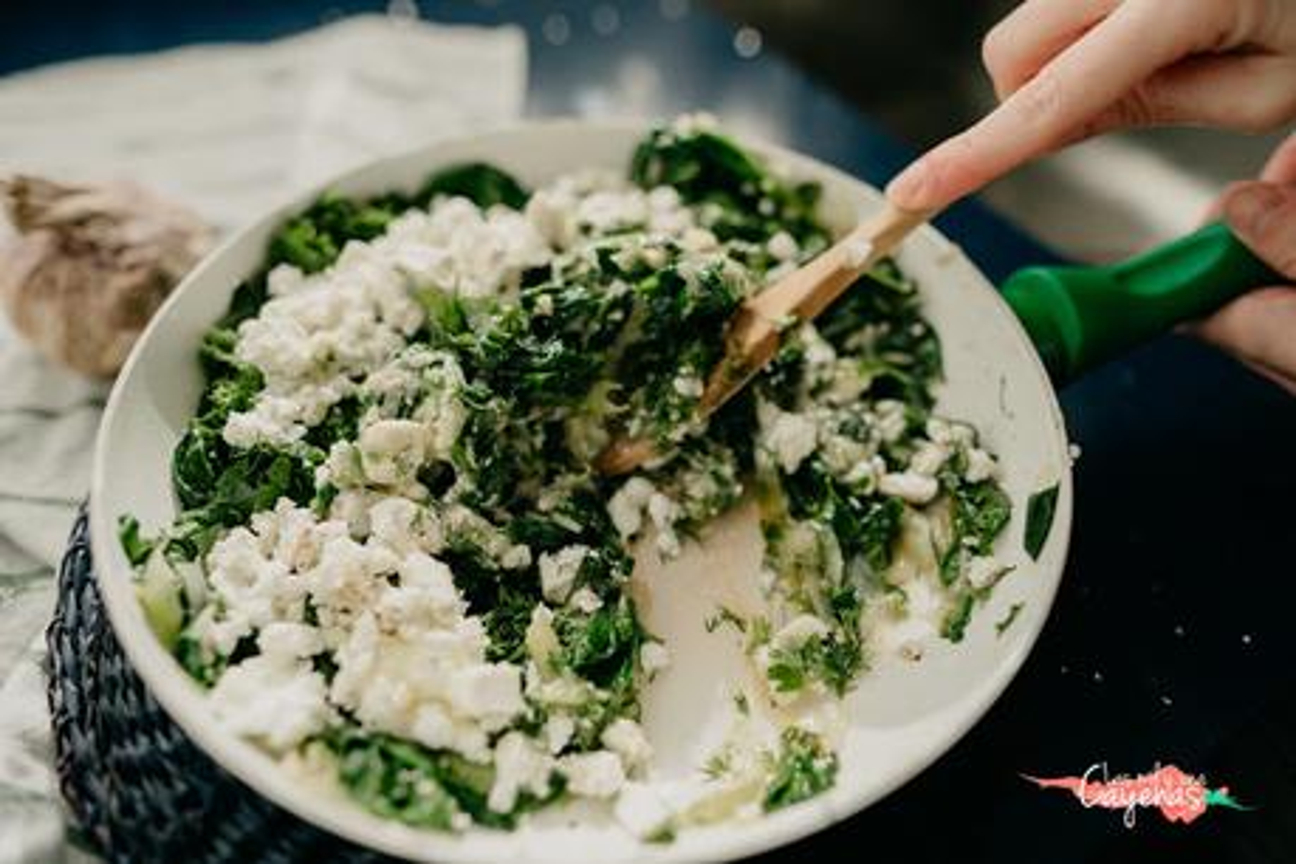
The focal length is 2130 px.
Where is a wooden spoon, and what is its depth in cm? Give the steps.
Location: (780, 317)
Endpoints: (600, 472), (907, 210)
Apparent size = sqrt((907 - 600)**2 + (472 - 210)**2) = 404 px
Physical size ~ 10.5 cm
Distance = focal length * physical size / apparent size = 2130 * 10.5 / 404 = 55.4 cm
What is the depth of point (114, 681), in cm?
50.4
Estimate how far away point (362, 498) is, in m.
0.52
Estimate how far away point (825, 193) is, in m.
0.61
